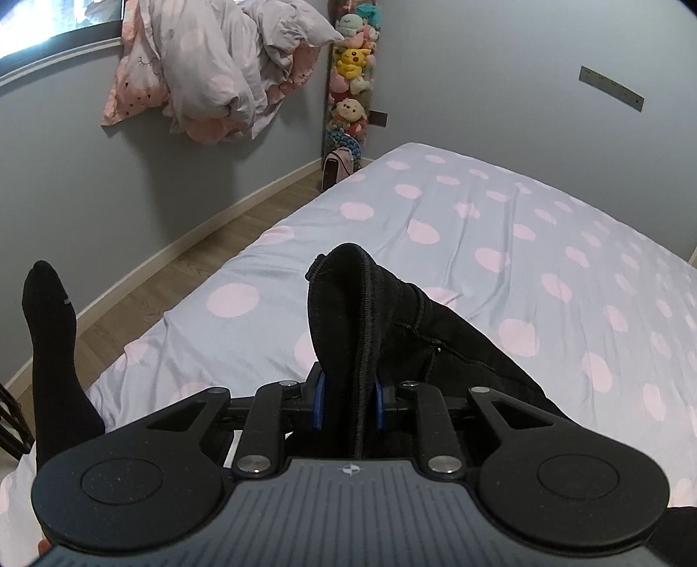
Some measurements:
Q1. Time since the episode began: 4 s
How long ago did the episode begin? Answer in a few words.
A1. 4 s

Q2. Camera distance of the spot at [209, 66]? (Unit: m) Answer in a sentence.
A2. Its depth is about 0.642m.

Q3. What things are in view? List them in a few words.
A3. Black clothing, spotted bed sheet, bundled bedding, plush toys, gripper

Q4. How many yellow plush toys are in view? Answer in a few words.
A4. One yellow plush

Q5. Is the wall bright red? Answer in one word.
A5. No

